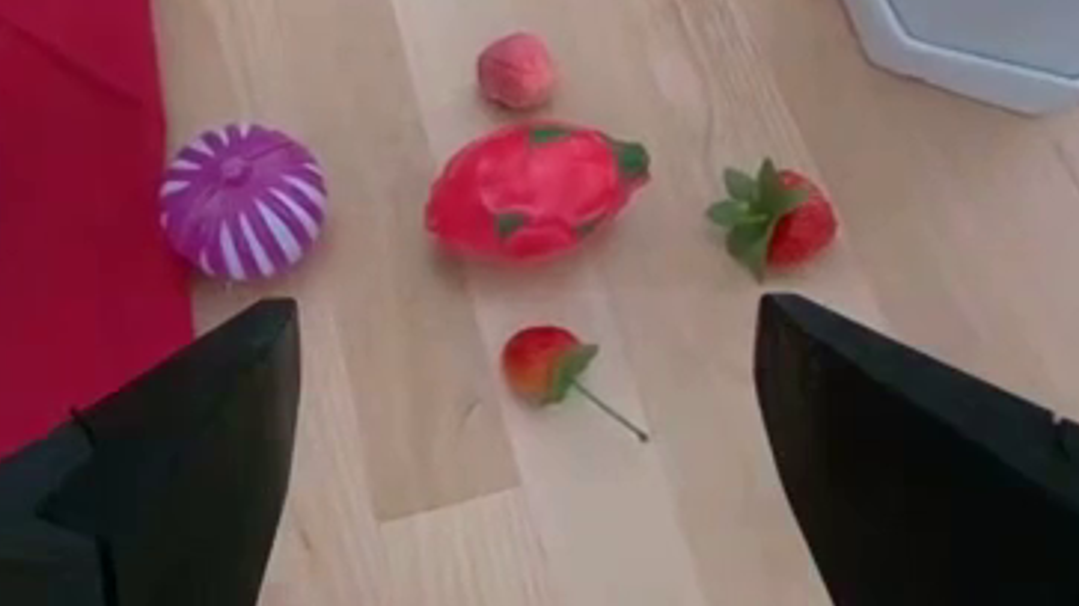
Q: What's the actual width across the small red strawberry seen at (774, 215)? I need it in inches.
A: ~1.4 inches
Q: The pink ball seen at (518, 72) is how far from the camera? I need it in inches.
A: ~14.1 inches
